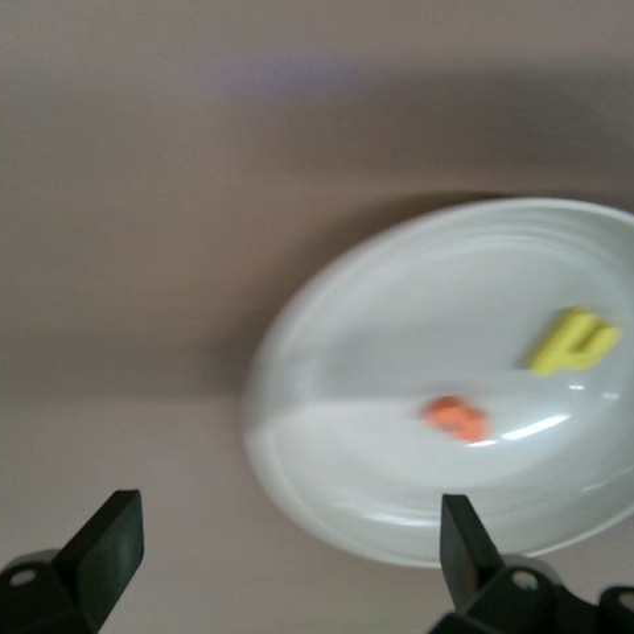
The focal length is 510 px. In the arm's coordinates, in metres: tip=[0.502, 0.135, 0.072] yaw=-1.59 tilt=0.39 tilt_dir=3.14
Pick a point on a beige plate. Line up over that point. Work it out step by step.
Beige plate: pixel (340, 344)
Spot straight below the gripper: (301, 380)
Offset right in the image ~ 0.017 m
Offset up in the image ~ 0.016 m
Image right, in the arm's axes = (cos(yaw), sin(yaw)) = (cos(-1.59), sin(-1.59)) = (-0.019, -1.000)
Image up, in the arm's axes = (-sin(yaw), cos(yaw)) = (1.000, -0.019)
Move = offset right * image right + offset up * image up = 0.017 * (-0.019, -1.000) + 0.016 * (1.000, -0.019) = (0.016, -0.017) m
Goal = tip + move = (0.502, 0.135) + (0.016, -0.017) = (0.518, 0.118) m
Length of the move = sqrt(0.016**2 + (-0.017)**2) = 0.023 m
Already lined up (within 0.02 m)? 0.023 >= 0.02, so no
